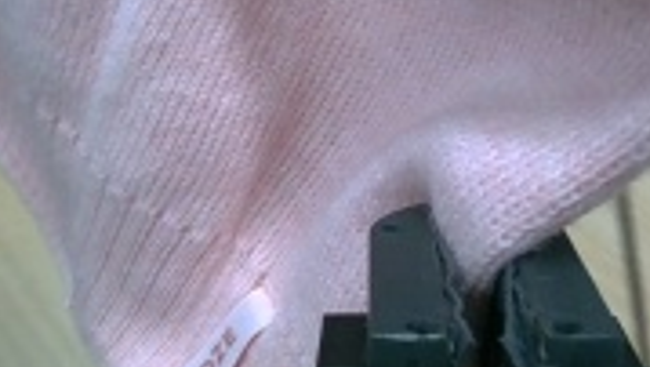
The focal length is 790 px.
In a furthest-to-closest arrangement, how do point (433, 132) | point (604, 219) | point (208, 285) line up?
1. point (604, 219)
2. point (208, 285)
3. point (433, 132)

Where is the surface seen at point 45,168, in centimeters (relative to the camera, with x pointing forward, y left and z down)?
(17.6, 6.0, -0.3)

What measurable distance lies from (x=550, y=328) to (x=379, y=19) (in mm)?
64

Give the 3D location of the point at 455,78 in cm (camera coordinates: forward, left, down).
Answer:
(10.8, -1.8, -1.4)

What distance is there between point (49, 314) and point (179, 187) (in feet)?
0.900

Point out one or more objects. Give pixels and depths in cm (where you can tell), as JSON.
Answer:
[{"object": "wire rack", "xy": [633, 281]}, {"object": "pink beanie", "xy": [321, 5], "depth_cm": 13.4}]

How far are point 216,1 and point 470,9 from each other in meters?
0.056

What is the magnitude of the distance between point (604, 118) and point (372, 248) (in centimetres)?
3.1

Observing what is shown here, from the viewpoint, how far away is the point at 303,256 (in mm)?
149

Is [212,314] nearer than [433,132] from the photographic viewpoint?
No

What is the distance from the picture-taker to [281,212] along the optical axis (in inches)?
6.15

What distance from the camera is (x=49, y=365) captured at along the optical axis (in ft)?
1.257

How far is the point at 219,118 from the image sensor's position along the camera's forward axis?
15.2 cm

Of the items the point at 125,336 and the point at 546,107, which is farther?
the point at 125,336

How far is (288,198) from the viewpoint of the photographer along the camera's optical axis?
0.154 meters

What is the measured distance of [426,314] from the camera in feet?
0.259

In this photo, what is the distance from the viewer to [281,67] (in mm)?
145

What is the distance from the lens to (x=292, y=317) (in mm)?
150
